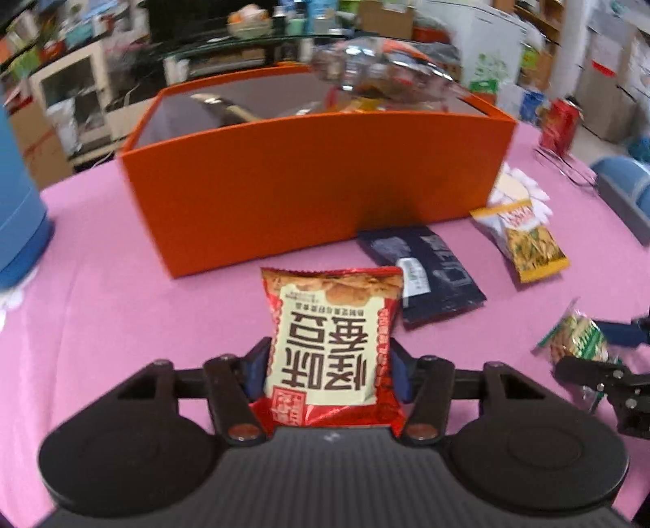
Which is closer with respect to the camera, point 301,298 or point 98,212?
point 301,298

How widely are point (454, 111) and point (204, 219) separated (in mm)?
247

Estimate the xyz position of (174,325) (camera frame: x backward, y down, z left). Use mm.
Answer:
(-172, 35, 103)

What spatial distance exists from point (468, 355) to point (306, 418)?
0.107m

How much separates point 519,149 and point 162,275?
1.720 ft

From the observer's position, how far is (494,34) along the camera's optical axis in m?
1.198

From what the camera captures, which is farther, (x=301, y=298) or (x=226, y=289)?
(x=226, y=289)

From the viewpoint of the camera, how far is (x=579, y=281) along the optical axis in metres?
0.216

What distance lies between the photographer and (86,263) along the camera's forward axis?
0.660 feet

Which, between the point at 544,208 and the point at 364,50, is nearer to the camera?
the point at 364,50

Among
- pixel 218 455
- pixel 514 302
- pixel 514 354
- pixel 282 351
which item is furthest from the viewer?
pixel 514 302

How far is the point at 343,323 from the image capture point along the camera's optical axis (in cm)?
14.3

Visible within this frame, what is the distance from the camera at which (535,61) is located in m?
1.434

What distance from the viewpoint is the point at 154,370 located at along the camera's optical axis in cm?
8.1

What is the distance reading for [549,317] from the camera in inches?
7.42

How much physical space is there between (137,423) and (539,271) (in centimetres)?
25.9

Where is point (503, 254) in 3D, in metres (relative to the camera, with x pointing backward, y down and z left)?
(-0.231, -0.015, -0.144)

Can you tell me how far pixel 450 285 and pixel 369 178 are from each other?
87 millimetres

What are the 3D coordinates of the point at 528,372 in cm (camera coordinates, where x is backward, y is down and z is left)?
(-15.9, 6.6, -12.5)

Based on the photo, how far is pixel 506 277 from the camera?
214 mm

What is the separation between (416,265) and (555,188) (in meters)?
0.317

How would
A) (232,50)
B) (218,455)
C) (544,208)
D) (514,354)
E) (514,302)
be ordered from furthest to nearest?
(232,50)
(544,208)
(514,302)
(514,354)
(218,455)

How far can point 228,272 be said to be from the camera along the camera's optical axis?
0.667 feet
